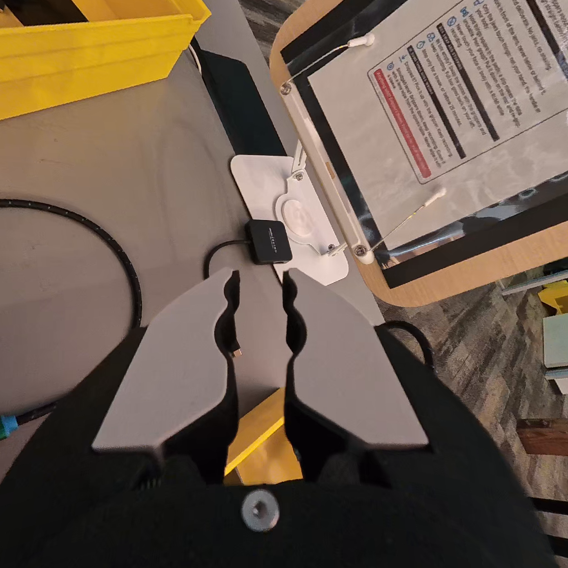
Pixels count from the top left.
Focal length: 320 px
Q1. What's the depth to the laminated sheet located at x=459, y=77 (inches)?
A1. 11.7 inches

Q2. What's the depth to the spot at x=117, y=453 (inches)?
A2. 2.4 inches

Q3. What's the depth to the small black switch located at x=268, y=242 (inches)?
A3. 16.8 inches

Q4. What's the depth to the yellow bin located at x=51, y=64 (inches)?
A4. 10.3 inches

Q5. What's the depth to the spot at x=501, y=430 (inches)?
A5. 92.1 inches

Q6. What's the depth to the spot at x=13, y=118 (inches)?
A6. 11.2 inches

